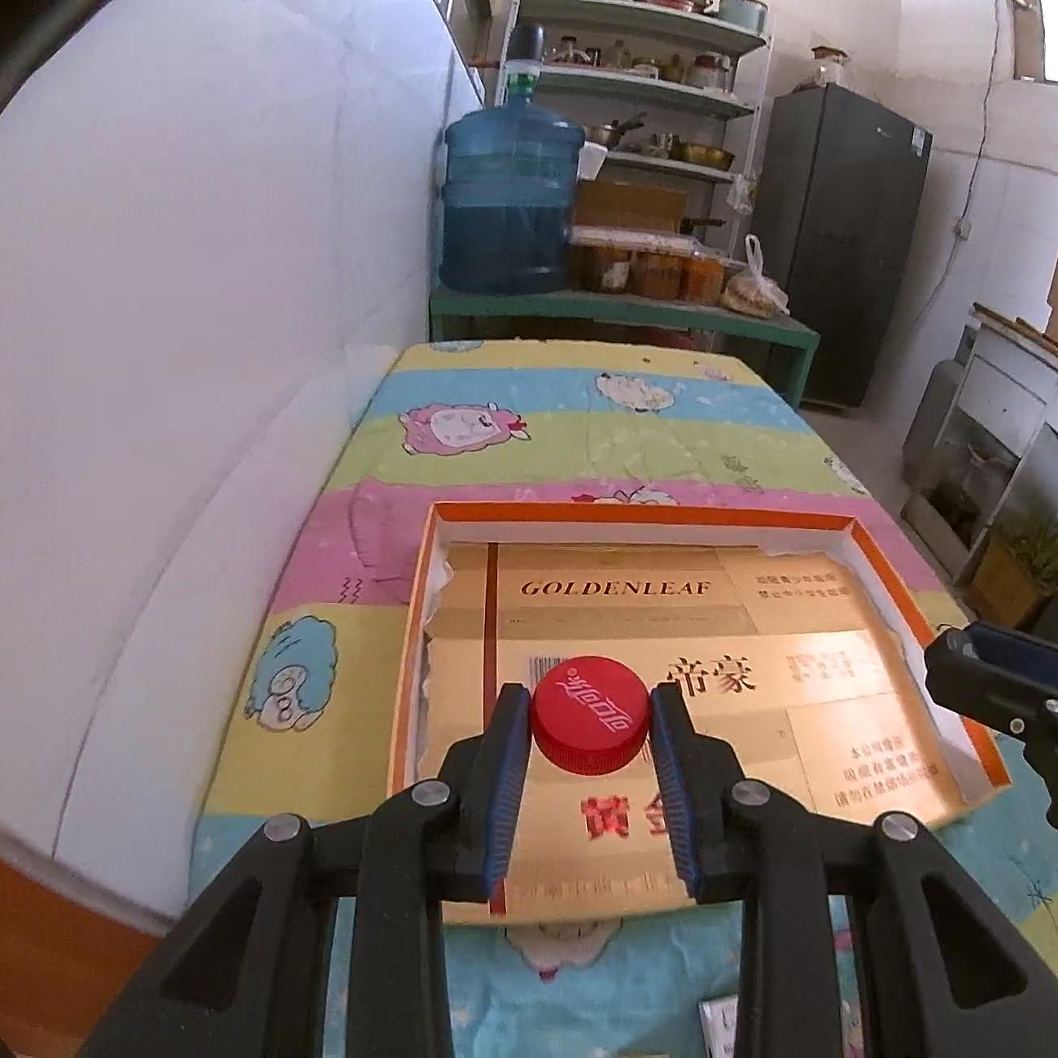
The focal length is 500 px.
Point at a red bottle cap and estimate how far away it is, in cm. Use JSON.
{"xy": [592, 725], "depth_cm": 11.6}
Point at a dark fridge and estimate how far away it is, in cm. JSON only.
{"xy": [839, 245], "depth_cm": 149.9}
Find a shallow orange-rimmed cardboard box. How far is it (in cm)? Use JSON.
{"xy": [815, 665], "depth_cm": 26.4}
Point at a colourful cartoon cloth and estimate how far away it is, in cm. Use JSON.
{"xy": [566, 424], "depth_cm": 45.5}
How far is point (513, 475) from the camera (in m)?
0.382
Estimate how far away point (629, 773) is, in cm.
21.0
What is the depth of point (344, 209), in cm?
32.0
